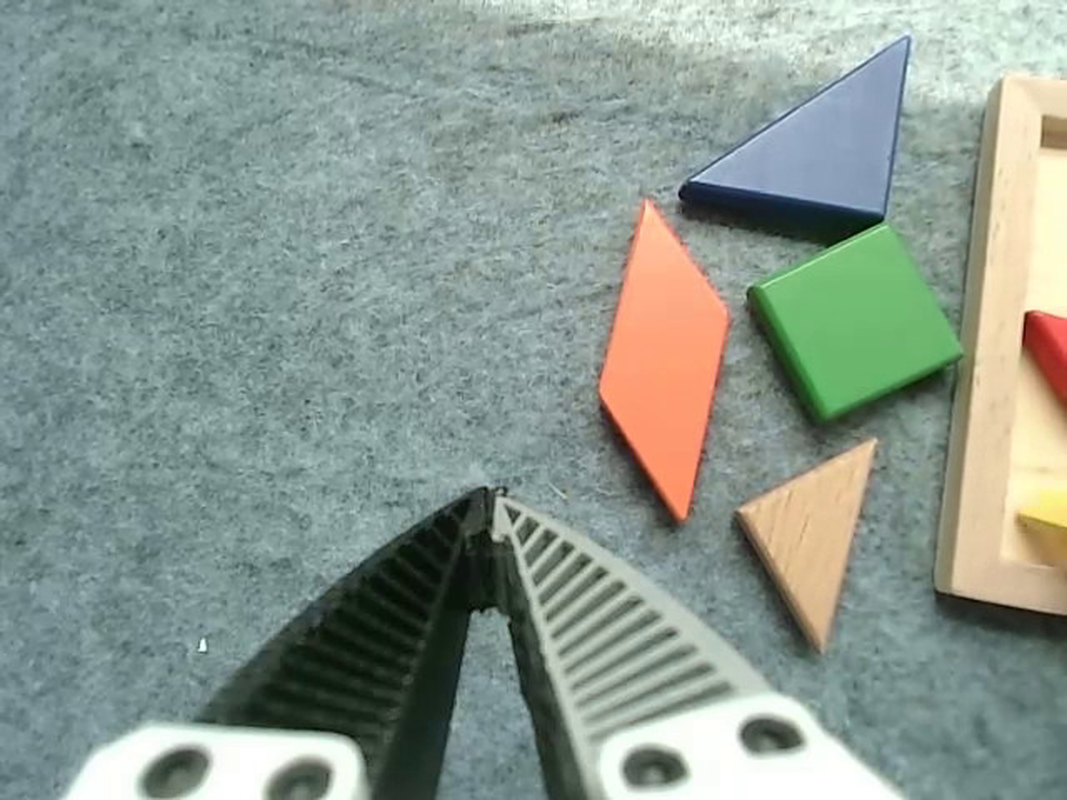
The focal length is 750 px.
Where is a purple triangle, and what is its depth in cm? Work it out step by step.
Location: (816, 149)
Edges: (790, 111), (868, 228)
Apparent span = √((868 - 790)² + (228 - 111)²) = 141 px
Physical span ≈ 3.3 cm
Distance = focal length × physical span / apparent span = 750 × 3.3 / 141 = 17.6 cm
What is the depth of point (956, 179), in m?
0.183
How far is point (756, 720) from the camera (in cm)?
7.5
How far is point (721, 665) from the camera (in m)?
0.085
